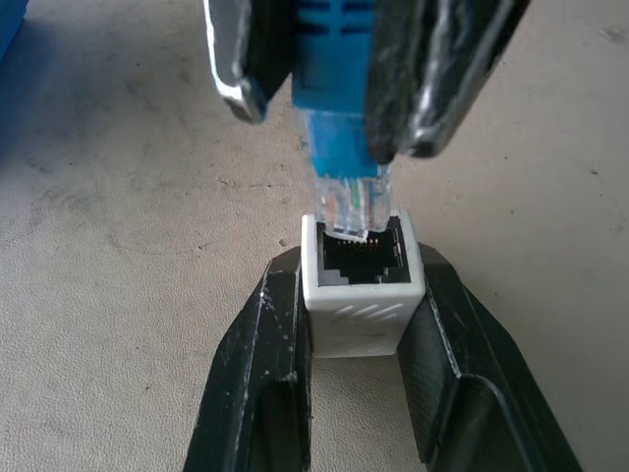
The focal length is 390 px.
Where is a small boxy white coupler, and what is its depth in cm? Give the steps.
Location: (364, 287)
Edge pixels: (303, 286), (424, 281)
Size in pixels = sqrt((424 - 303)^2 + (286 - 281)^2) = 121 px
True size: about 2.1 cm
Distance = focal length * true size / size in pixels = 390 * 2.1 / 121 = 6.8 cm
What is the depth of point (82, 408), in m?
0.085
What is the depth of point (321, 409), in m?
0.083
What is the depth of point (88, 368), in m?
0.090
